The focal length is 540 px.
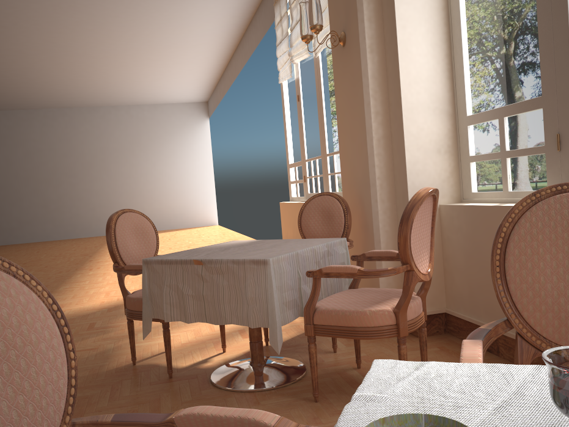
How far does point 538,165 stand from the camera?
268 centimetres

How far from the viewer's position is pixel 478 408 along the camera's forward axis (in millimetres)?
674

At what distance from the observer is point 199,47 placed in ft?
36.3

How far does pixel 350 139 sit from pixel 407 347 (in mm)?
1430

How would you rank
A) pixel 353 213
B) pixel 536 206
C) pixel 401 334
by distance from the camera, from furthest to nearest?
pixel 353 213 → pixel 401 334 → pixel 536 206

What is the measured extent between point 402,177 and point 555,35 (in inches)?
45.4

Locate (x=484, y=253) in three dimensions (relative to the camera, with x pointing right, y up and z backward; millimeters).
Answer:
(1069, -216, -2916)

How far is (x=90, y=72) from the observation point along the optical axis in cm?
1232

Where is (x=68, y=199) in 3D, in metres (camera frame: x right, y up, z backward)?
(-6.63, 0.43, -16.51)

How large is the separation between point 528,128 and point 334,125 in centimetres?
295

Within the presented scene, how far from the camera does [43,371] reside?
81cm

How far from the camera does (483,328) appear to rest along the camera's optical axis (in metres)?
1.27

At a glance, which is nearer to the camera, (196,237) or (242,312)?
(242,312)

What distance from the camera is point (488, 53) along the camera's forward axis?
2.99 m

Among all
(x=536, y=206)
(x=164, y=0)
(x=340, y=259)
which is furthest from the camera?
(x=164, y=0)

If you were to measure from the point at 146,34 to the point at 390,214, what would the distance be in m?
7.88

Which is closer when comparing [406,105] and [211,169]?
[406,105]

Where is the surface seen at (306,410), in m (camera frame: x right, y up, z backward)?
(0.10, -0.86, -2.36)

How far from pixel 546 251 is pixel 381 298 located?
1.31 metres

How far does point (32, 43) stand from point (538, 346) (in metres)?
10.6

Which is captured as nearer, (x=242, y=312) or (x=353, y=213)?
(x=242, y=312)

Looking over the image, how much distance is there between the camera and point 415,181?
130 inches

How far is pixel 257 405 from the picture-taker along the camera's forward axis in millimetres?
2466
